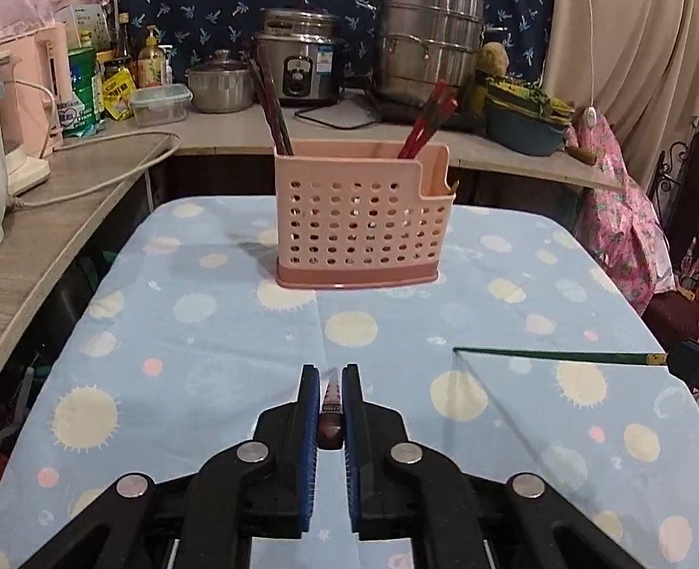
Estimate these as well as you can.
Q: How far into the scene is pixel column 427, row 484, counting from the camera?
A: The depth is 6.6 cm.
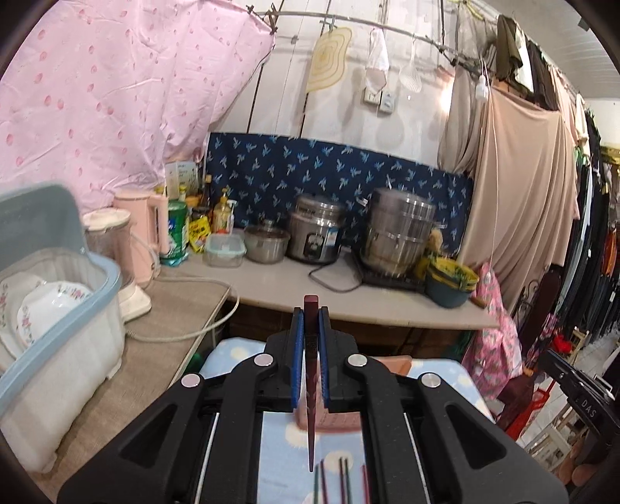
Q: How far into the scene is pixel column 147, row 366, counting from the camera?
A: The depth is 32.4 cm.
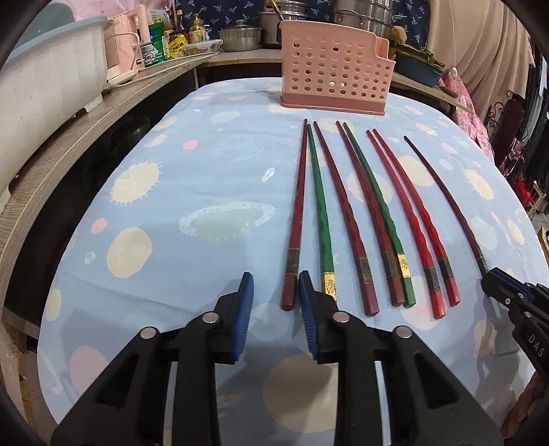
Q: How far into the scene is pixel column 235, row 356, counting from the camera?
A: The depth is 6.4 cm.
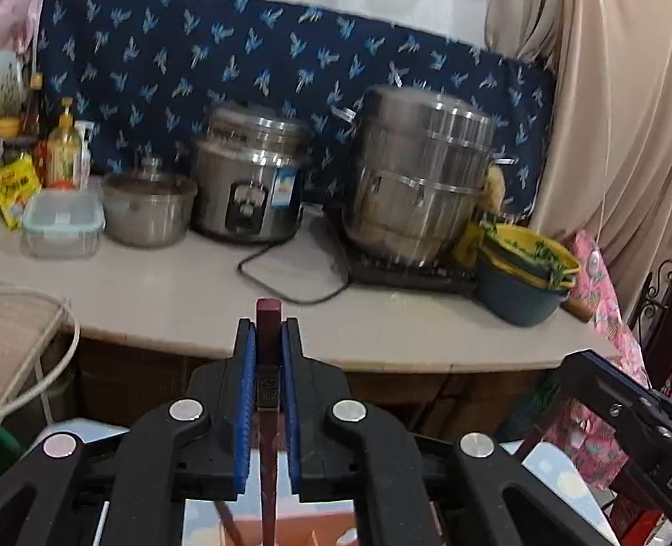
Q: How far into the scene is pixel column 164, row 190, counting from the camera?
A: The depth is 69.6 cm.
